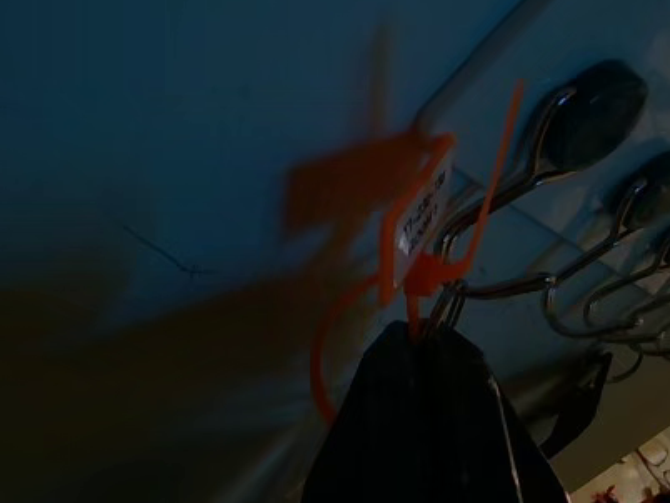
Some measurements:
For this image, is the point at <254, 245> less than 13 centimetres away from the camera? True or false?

True

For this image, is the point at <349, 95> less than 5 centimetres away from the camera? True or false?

False

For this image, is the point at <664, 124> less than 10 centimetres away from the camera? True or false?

False

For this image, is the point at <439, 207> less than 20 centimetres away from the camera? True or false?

True

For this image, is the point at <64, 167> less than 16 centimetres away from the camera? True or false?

True

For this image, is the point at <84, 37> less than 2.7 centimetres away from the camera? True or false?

False

